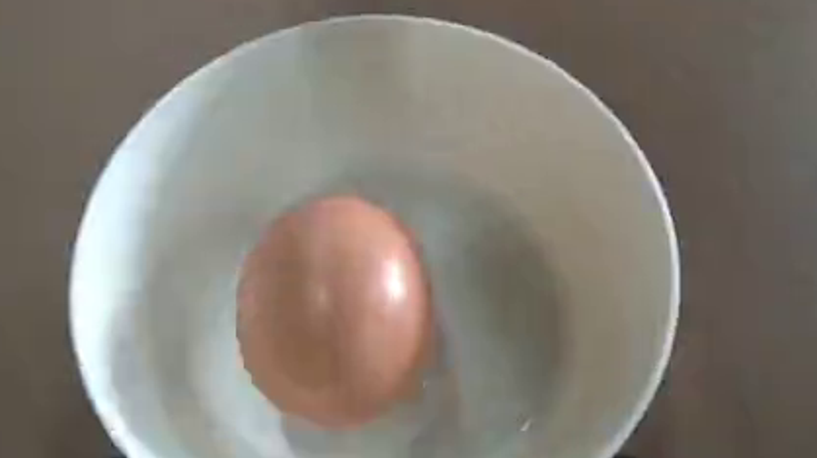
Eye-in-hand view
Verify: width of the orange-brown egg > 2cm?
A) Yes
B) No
A

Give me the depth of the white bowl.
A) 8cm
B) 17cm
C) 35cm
B

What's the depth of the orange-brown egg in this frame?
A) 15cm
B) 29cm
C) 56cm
A

